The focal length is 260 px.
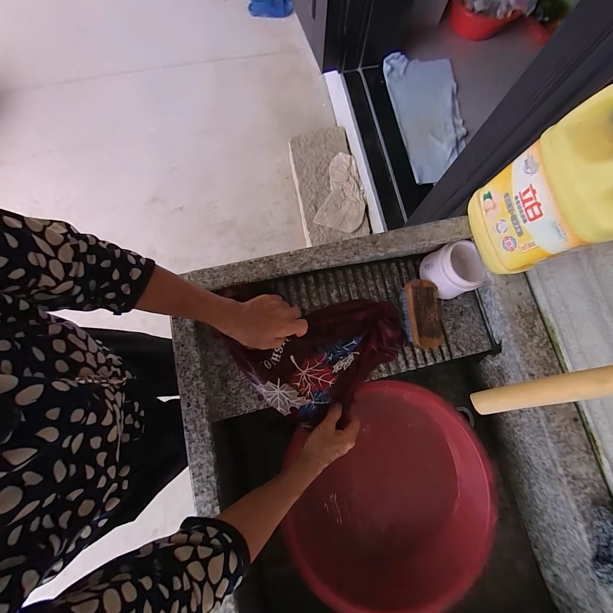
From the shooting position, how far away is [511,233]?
14.78 inches

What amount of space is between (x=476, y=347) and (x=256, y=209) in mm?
1109

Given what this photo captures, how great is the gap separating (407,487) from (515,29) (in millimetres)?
1774

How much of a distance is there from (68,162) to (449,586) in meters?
2.130

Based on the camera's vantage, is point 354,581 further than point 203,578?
Yes

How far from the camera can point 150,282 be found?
0.327 metres

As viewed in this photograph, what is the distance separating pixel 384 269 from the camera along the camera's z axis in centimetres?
53.0

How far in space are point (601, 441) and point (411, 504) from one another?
31.9cm

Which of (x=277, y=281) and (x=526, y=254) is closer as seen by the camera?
(x=526, y=254)

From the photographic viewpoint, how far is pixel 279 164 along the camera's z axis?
1353 millimetres

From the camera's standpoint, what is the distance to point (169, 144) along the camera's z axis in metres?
1.414

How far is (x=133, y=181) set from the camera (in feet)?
4.434

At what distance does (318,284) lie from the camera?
49.7 cm

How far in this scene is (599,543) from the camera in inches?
14.47

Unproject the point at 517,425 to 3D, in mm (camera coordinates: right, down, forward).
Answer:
(415, 234, 518)

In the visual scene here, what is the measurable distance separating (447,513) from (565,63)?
2.371 ft

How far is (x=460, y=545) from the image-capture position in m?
0.465

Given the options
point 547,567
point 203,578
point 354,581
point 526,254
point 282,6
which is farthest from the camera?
point 282,6

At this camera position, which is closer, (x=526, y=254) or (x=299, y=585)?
(x=526, y=254)

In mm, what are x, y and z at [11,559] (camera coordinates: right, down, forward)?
(-196, 168, 175)

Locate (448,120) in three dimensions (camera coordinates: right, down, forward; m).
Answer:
(0.597, -0.780, 1.107)

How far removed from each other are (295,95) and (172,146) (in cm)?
72.9

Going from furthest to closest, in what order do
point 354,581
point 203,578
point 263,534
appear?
point 354,581, point 263,534, point 203,578
